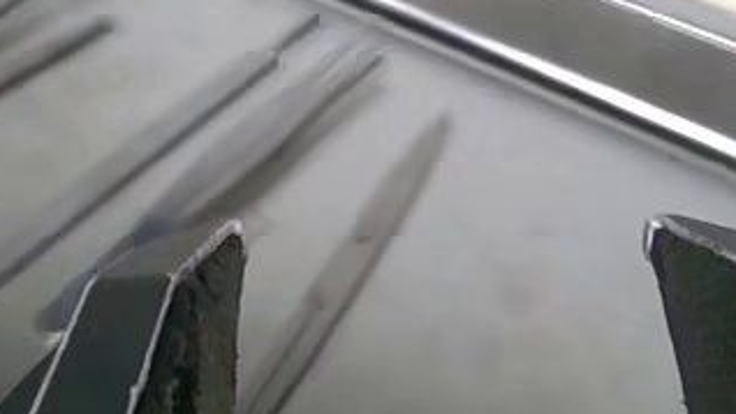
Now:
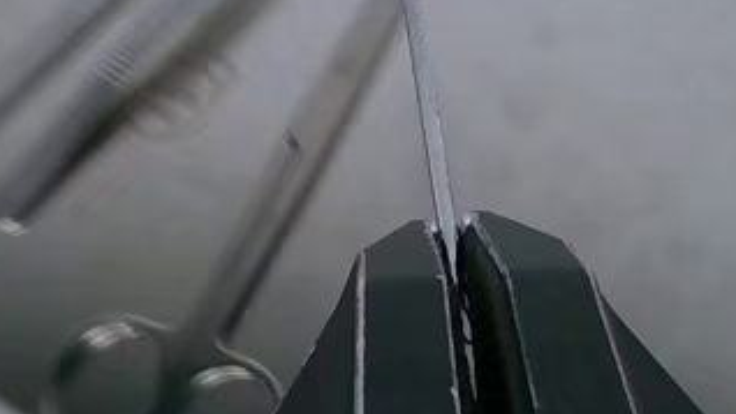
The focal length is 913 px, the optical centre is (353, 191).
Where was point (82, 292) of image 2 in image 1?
hidden
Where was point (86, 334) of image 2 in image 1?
out of view
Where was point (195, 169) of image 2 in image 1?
hidden
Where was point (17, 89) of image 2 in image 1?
[74, 214]
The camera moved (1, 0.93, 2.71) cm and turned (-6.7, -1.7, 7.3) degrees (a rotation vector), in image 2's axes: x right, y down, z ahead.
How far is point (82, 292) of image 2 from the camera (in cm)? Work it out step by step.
Same point in image 1: hidden, so can't triangulate
Depth by eye ≈ 15.5 cm
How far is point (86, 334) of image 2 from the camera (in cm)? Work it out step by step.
Same point in image 1: out of view, so can't triangulate
Depth by eye ≈ 14.9 cm
